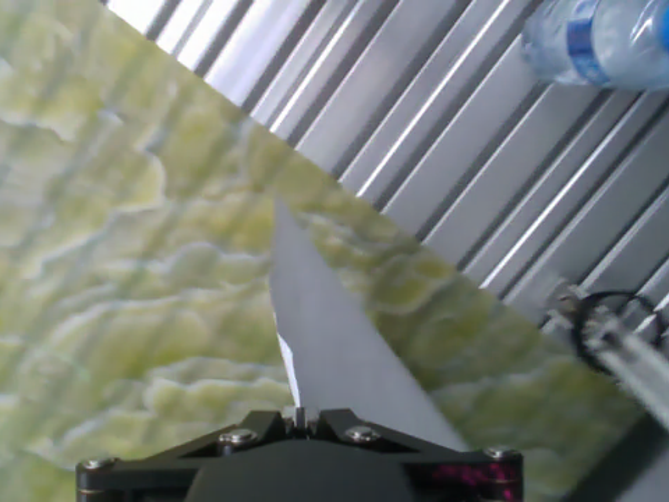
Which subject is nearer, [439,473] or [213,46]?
[439,473]

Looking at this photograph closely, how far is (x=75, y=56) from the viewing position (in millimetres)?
423

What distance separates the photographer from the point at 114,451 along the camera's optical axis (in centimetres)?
50.8

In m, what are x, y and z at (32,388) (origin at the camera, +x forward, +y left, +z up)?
(0.492, 0.238, -0.108)

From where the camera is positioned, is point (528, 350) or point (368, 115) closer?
point (368, 115)

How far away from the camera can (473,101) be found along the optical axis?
17.32 inches

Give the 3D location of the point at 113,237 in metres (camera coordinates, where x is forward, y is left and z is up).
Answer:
(0.460, 0.163, 0.010)

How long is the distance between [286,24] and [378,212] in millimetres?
145

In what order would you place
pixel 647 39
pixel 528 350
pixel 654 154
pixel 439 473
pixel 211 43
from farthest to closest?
1. pixel 528 350
2. pixel 654 154
3. pixel 211 43
4. pixel 647 39
5. pixel 439 473

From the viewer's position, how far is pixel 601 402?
1.657 feet

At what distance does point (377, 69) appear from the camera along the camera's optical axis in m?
0.432

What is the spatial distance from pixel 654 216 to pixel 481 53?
0.572 feet

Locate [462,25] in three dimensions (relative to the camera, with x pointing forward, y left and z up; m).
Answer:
(0.426, -0.086, 0.151)

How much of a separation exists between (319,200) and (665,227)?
0.252m

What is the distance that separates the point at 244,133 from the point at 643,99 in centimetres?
27.7

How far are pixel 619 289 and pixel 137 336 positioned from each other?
36.6cm

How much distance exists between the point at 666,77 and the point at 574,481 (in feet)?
1.161

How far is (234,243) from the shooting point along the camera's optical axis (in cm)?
46.2

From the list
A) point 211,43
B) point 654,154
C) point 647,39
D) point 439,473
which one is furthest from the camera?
point 654,154

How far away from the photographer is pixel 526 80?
1.434 feet

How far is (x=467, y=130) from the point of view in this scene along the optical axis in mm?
445

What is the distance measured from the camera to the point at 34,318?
1.561 ft

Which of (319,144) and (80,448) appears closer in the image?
(319,144)
